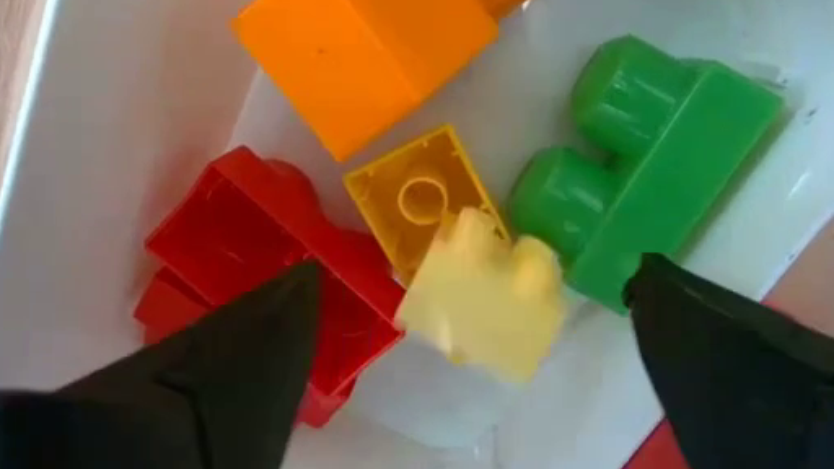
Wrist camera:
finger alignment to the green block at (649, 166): Right by 4.2 cm and up by 1.8 cm.
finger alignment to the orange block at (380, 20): Left by 1.8 cm and up by 5.1 cm.
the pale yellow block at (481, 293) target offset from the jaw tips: Right by 0.1 cm, down by 0.1 cm and back by 0.4 cm.
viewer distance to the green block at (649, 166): 12.2 cm.
